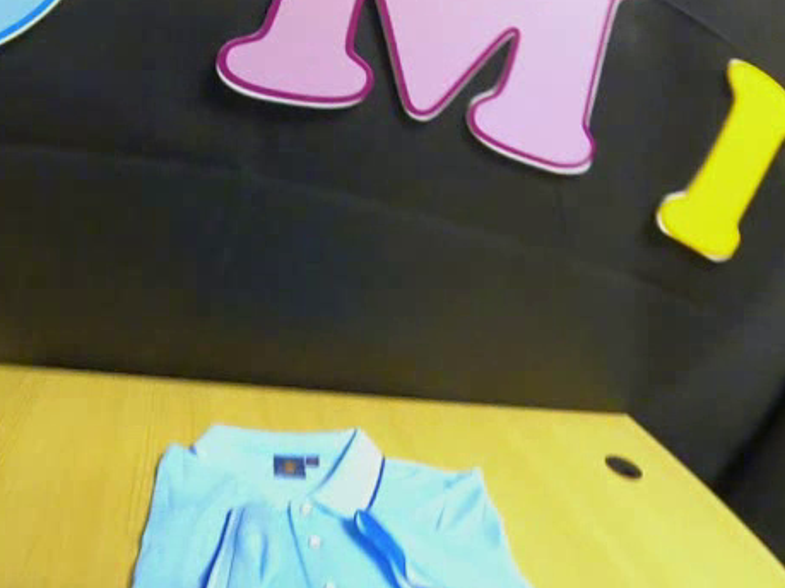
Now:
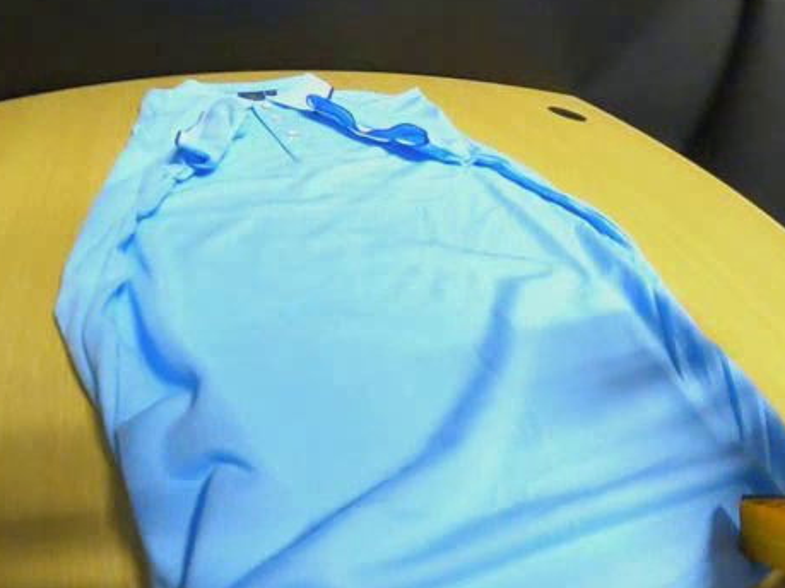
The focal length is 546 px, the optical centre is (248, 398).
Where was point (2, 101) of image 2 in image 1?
[5, 365]
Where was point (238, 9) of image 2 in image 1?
[300, 318]
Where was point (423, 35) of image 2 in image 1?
[498, 364]
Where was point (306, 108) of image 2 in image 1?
[351, 511]
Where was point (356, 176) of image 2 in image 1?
out of view
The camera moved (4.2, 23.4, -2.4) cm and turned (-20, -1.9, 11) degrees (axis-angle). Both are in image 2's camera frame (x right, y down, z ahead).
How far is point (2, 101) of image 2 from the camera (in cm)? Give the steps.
In image 1: (5, 365)
Lens distortion: too large to triangulate
Estimated depth ≈ 51.7 cm
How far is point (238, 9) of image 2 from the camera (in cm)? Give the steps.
In image 1: (300, 318)
Lens distortion: too large to triangulate
Estimated depth ≈ 46.8 cm
